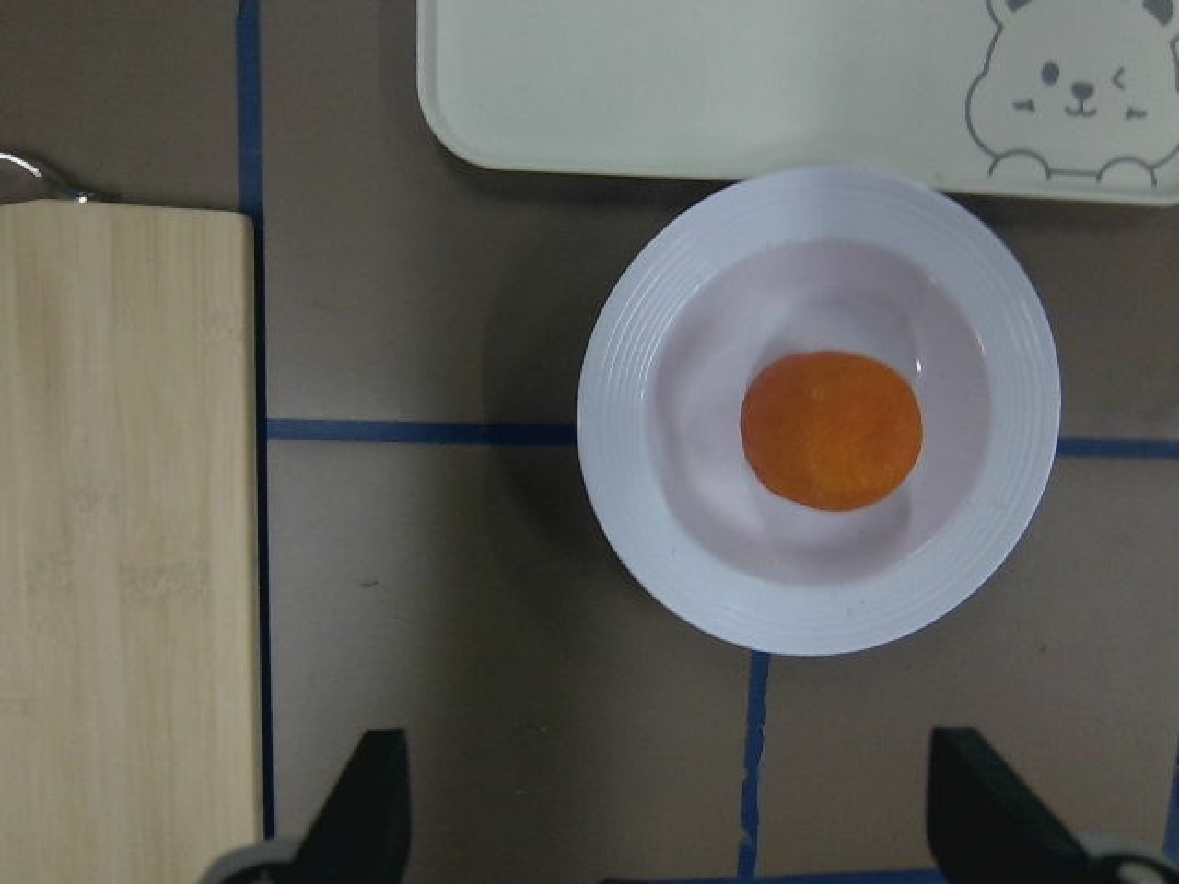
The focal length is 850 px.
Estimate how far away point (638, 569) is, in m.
0.379
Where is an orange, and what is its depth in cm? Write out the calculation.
Position in the image: (829, 415)
Edges: (741, 430), (922, 430)
Size in pixels = 922 − 741 = 181 px
Actual size ≈ 7.3 cm
Depth = focal length × actual size ÷ size in pixels = 850 × 7.3 ÷ 181 = 34.3 cm
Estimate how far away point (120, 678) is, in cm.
38.0
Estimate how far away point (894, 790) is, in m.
0.448
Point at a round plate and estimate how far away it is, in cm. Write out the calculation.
Position in the image: (804, 258)
Edges: (644, 585), (993, 236)
Size in pixels = √((993 − 644)² + (585 − 236)²) = 494 px
Actual size ≈ 21.8 cm
Depth = focal length × actual size ÷ size in pixels = 850 × 21.8 ÷ 494 = 37.5 cm
